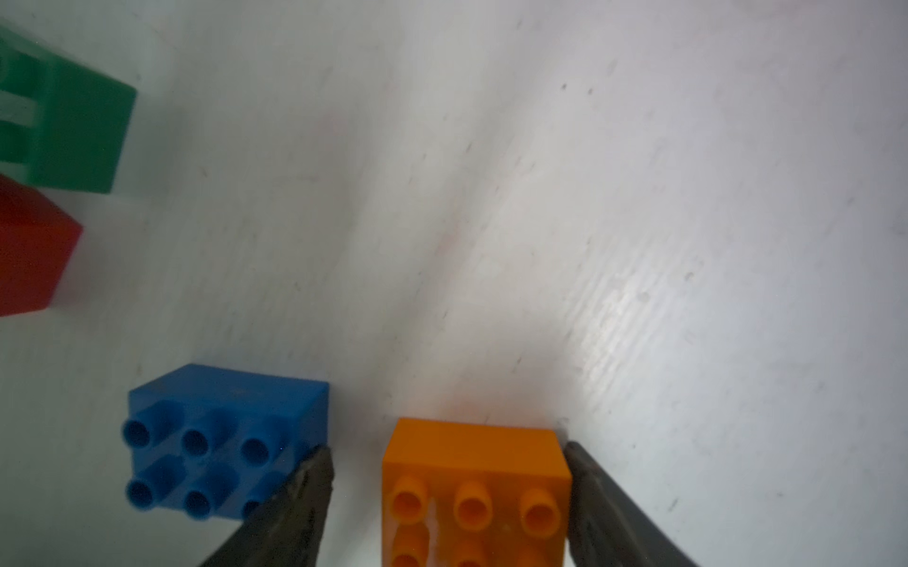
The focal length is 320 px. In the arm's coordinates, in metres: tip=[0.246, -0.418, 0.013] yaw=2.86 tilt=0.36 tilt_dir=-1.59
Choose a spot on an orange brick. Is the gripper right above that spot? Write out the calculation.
Orange brick: at (474, 467)
Going straight down, the gripper lands at: (449, 459)
Error right in the image ≈ 0.008 m
Error up in the image ≈ 0.009 m (as if seen from straight overhead; perspective puts the point's pixel below the landing spot)
Image right, in the arm's axes = (cos(yaw), sin(yaw)) = (cos(2.86), sin(2.86)) = (-0.961, 0.278)
Image up, in the arm's axes = (-sin(yaw), cos(yaw)) = (-0.278, -0.961)
Move = error right · image right + error up · image up = 0.008 · (-0.961, 0.278) + 0.009 · (-0.278, -0.961) = (-0.010, -0.006) m
New position = tip + move = (0.246, -0.418) + (-0.010, -0.006) = (0.236, -0.424) m
Distance to move = √((-0.010)² + (-0.006)²) = 0.012 m
Lined up (within 0.02 m)? 0.012 < 0.02, so yes
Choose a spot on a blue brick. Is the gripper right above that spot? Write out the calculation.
Blue brick: at (221, 442)
Going straight down, the gripper lands at: (449, 459)
Error right in the image ≈ -0.057 m
Error up in the image ≈ 0.013 m
Image right, in the arm's axes = (cos(yaw), sin(yaw)) = (cos(2.86), sin(2.86)) = (-0.961, 0.278)
Image up, in the arm's axes = (-sin(yaw), cos(yaw)) = (-0.278, -0.961)
Move = error right · image right + error up · image up = -0.057 · (-0.961, 0.278) + 0.013 · (-0.278, -0.961) = (0.051, -0.028) m
New position = tip + move = (0.246, -0.418) + (0.051, -0.028) = (0.297, -0.446) m
Distance to move = √(0.051² + (-0.028)²) = 0.058 m
Lined up (within 0.02 m)? 0.058 ≥ 0.02, so no
